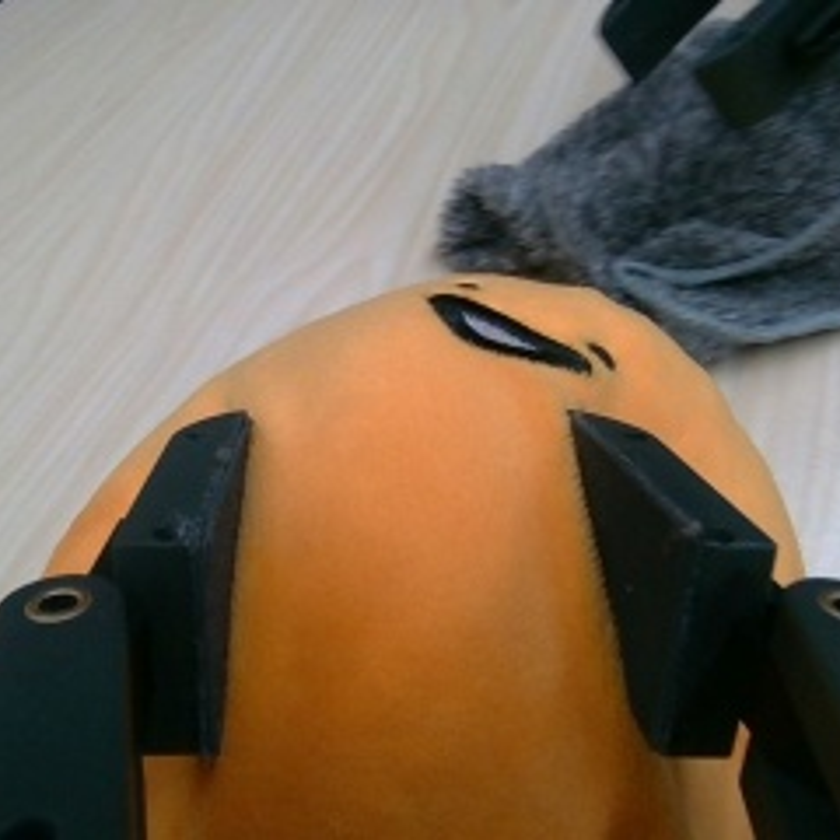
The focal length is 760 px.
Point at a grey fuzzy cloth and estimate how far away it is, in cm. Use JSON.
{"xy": [764, 232], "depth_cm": 23.1}
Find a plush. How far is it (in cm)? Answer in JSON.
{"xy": [428, 719], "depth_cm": 8.0}
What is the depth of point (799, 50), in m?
0.19
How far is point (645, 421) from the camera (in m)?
0.11
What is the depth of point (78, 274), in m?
0.32
